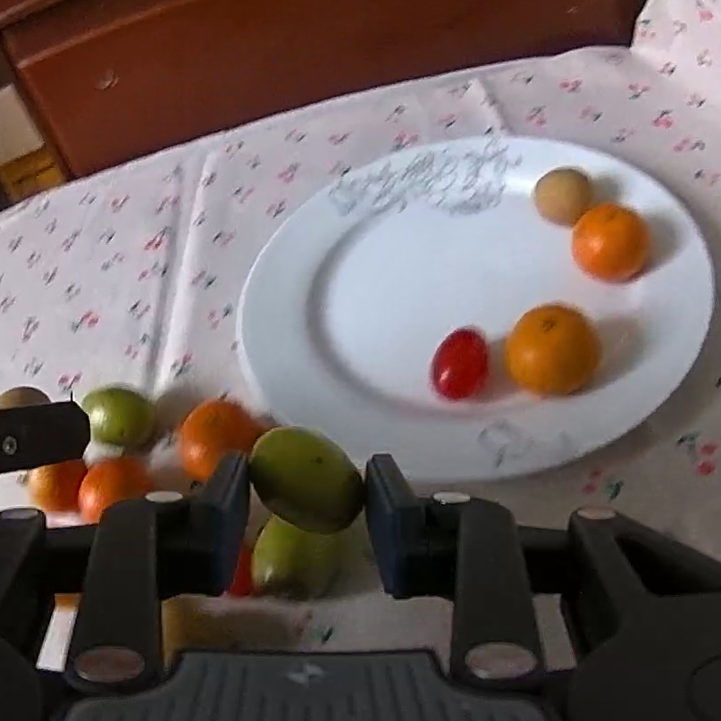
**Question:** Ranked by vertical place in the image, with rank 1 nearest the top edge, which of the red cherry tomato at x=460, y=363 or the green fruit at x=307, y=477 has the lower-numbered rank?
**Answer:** The red cherry tomato

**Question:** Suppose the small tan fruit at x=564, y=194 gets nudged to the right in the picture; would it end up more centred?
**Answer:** No

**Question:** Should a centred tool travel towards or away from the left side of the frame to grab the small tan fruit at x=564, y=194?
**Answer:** Away from

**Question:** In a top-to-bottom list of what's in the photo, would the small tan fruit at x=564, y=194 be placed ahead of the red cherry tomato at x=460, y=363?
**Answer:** Yes

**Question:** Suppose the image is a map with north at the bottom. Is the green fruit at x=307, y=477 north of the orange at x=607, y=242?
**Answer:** Yes

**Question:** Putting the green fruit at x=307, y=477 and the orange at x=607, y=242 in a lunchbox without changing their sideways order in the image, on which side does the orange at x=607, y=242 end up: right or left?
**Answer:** Right

